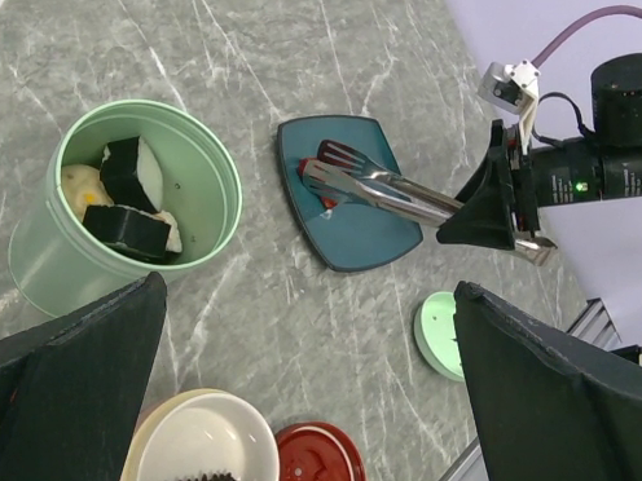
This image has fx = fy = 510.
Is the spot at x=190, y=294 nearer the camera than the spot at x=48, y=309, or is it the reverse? the spot at x=48, y=309
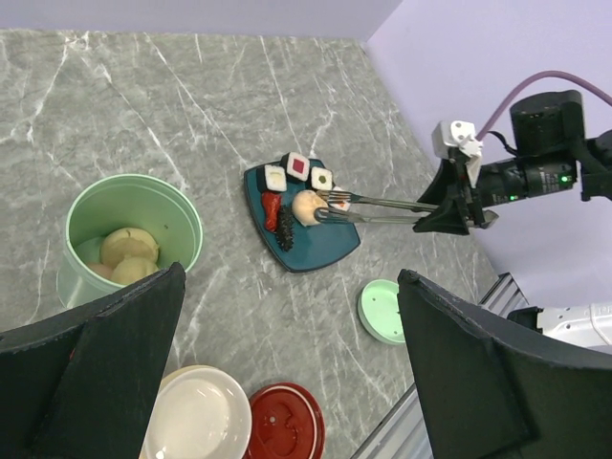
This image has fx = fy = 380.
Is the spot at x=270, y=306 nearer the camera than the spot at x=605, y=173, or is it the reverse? the spot at x=605, y=173
